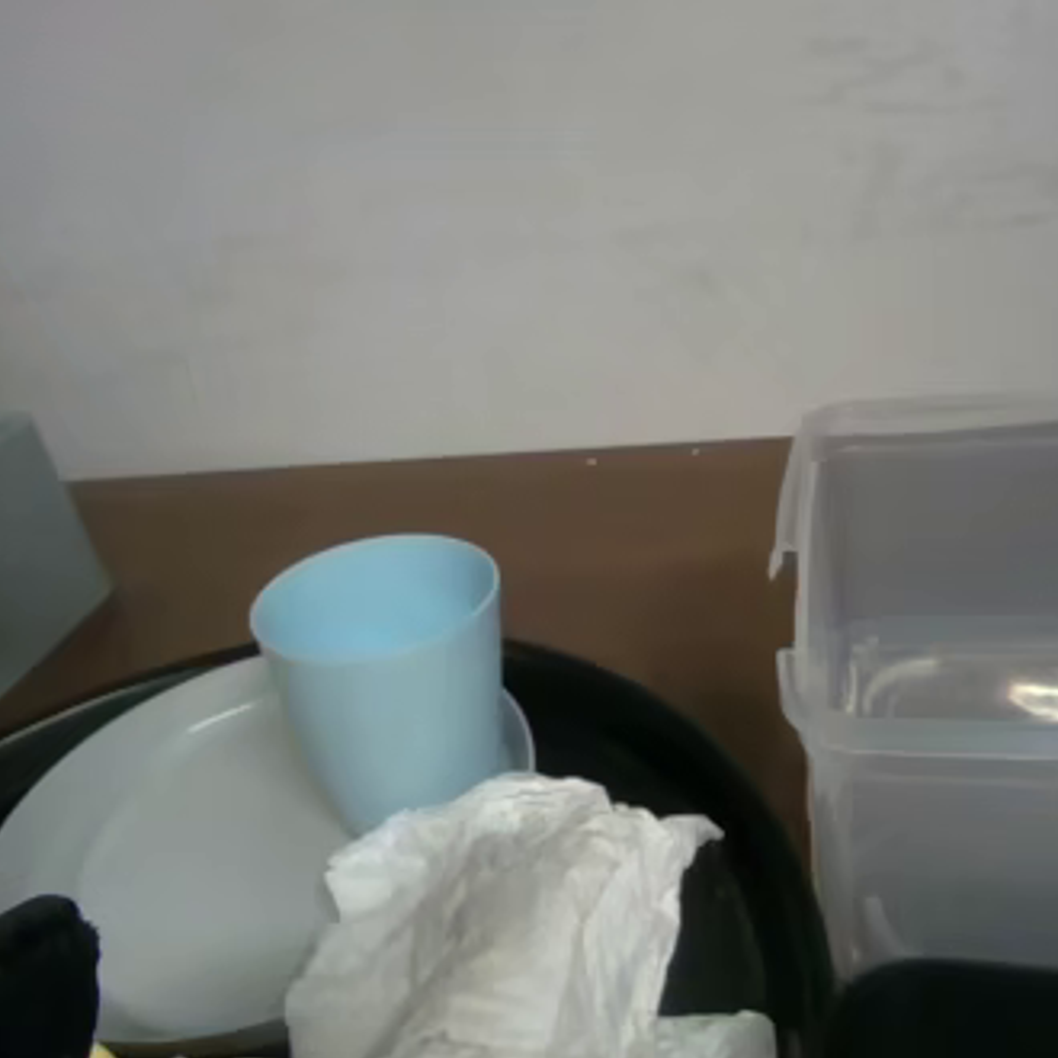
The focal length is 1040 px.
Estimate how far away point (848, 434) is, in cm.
36.0
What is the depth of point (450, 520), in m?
0.583
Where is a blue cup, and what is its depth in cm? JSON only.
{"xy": [389, 665], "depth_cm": 29.0}
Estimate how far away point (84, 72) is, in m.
0.580
